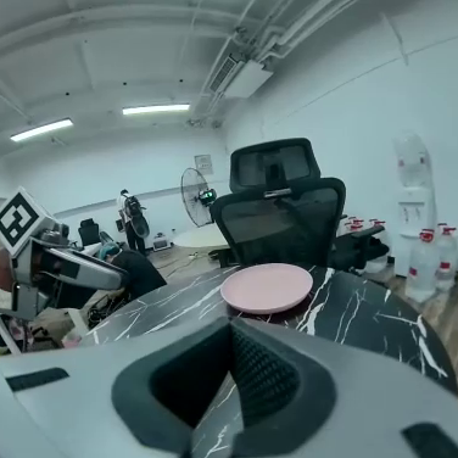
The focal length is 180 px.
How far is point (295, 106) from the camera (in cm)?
237.9
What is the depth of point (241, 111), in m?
3.662
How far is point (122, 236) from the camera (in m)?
4.211
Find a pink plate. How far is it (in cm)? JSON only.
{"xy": [264, 289], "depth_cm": 50.3}
